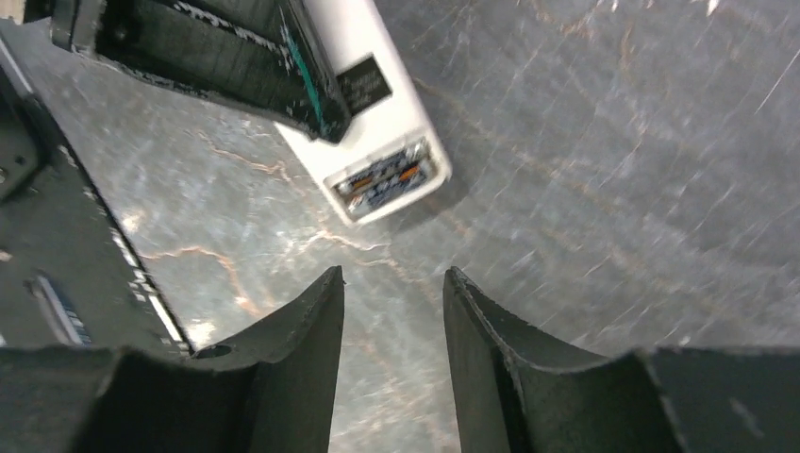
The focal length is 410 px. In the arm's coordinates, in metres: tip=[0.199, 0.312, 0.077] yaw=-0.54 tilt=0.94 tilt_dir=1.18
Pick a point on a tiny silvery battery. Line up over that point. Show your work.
Tiny silvery battery: pixel (384, 167)
Where the gripper would land: (422, 264)
Offset right in the picture ≈ -0.009 m
Offset up in the picture ≈ 0.044 m
Picture right, in the arm's axes = (cos(yaw), sin(yaw)) = (cos(-0.54), sin(-0.54)) = (0.858, -0.514)
Picture up, in the arm's axes = (-sin(yaw), cos(yaw)) = (0.514, 0.858)
Move = offset right × picture right + offset up × picture up = -0.009 × (0.858, -0.514) + 0.044 × (0.514, 0.858) = (0.015, 0.042) m
Goal = tip + move = (0.199, 0.312) + (0.015, 0.042) = (0.214, 0.354) m
Distance to move = √(0.015² + 0.042²) = 0.045 m
Lined up before moving (within 0.02 m)? 0.045 ≥ 0.02, so no
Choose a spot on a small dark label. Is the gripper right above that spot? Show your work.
Small dark label: pixel (362, 80)
Where the gripper would land: (422, 264)
Offset right in the picture ≈ -0.009 m
Offset up in the picture ≈ 0.070 m
Picture right, in the arm's axes = (cos(yaw), sin(yaw)) = (cos(-0.54), sin(-0.54)) = (0.858, -0.514)
Picture up, in the arm's axes = (-sin(yaw), cos(yaw)) = (0.514, 0.858)
Move = offset right × picture right + offset up × picture up = -0.009 × (0.858, -0.514) + 0.070 × (0.514, 0.858) = (0.028, 0.065) m
Goal = tip + move = (0.199, 0.312) + (0.028, 0.065) = (0.227, 0.377) m
Distance to move = √(0.028² + 0.065²) = 0.071 m
Lined up (within 0.02 m)? 0.071 ≥ 0.02, so no
